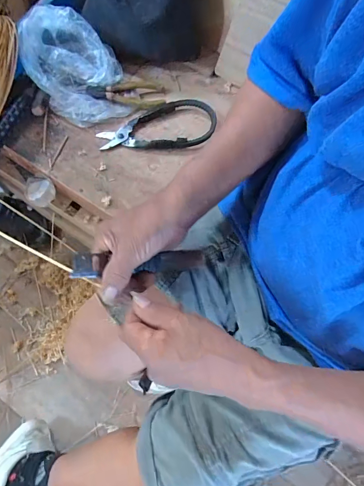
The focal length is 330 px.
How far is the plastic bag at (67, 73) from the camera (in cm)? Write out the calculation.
Edges: (33, 7), (115, 119)
Actual span parallel to the image plane ≈ 25.0 cm
Apparent span = √((115 − 33)² + (119 − 7)²) = 139 px
Depth = focal length × actual span ÷ apparent span = 330 × 25.0 ÷ 139 = 59.4 cm
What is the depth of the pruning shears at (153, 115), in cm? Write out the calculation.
Edges: (96, 136), (217, 116)
Actual span parallel to the image plane ≈ 23.0 cm
Apparent span = √((217 − 96)² + (136 − 116)²) = 123 px
Depth = focal length × actual span ÷ apparent span = 330 × 23.0 ÷ 123 = 61.7 cm
